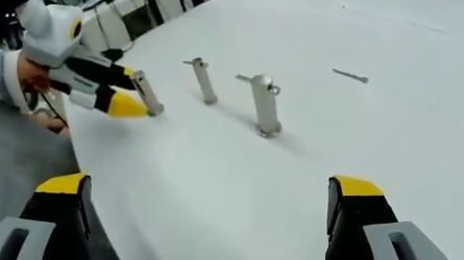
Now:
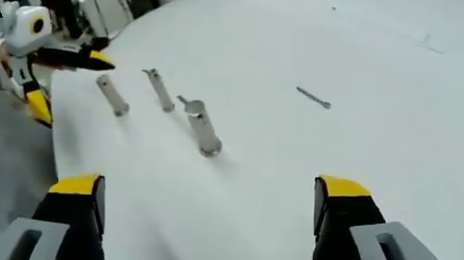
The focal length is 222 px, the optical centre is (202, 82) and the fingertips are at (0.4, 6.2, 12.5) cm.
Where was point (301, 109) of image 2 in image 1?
[342, 86]
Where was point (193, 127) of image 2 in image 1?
[257, 104]
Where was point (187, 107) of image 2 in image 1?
[252, 82]
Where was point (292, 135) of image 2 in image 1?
[342, 108]
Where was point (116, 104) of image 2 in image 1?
[150, 104]
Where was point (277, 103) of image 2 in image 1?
[319, 84]
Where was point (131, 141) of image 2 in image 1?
[176, 135]
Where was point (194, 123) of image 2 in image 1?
[260, 98]
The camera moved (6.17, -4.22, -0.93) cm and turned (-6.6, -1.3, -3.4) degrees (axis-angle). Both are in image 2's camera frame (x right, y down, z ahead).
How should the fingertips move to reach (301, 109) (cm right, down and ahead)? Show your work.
In image 1: (342, 86)
Lens distortion: too large to triangulate
Depth by eye ≈ 23.6 cm
Right of the camera ≈ 11.4 cm
Down from the camera ≈ 3.2 cm
From the fingertips = (right, down, depth) - fingertips = (11.4, 3.2, 23.6) - (0.4, 6.2, 12.5) = (11.0, -3.0, 11.1) cm
Would the fingertips close on that exact spot? no
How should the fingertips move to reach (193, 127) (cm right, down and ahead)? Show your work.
In image 1: (257, 104)
Lens distortion: small
Corrected for the turn = (257, 104) rotated by (6.6, 1.3, 3.4) degrees = (261, 82)
Shift in x = 261 - 193 = 68 px
Pixels from centre = 261 - 202 = 59 px
Depth = (focal length × move right - pixels from centre × move ahead) / shift = (222 × 6.17 - 59 × (-0.93)) / 68 = (1369.74 - (-54.87)) / 68 = 1424.61 / 68 = 21.0 cm
Right of the camera = (x - centre x) × depth / focal length = (193 - 202) × 21.0 / 222 = -0.9 cm
Down from the camera = (y - centre y) × depth / focal length = (127 - 82) × 21.0 / 222 = 4.3 cm
From the fingertips = (right, down, depth) - fingertips = (-0.9, 4.3, 21.0) - (0.4, 6.2, 12.5) = (-1.3, -1.9, 8.5) cm
Would the fingertips close on that exact spot? no
